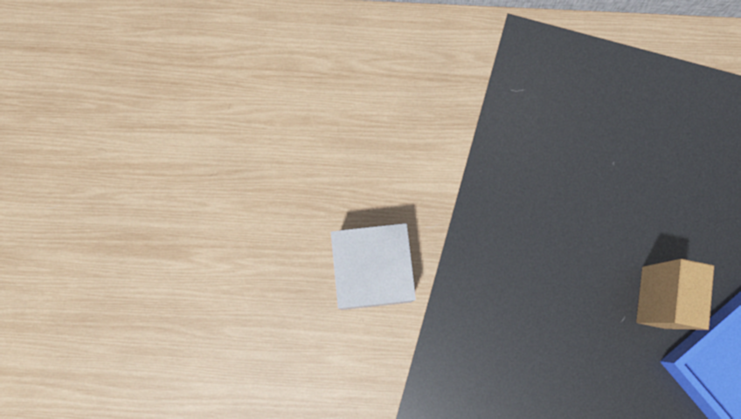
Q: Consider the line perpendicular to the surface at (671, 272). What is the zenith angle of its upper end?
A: Approx. 90°
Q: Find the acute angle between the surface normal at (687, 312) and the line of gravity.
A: Approx. 0°
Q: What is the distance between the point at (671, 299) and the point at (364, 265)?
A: Approx. 214 mm
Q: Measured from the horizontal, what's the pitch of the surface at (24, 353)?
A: Approx. 0°
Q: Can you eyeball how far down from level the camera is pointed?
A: Approx. 79°
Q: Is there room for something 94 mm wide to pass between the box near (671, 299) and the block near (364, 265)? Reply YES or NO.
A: YES
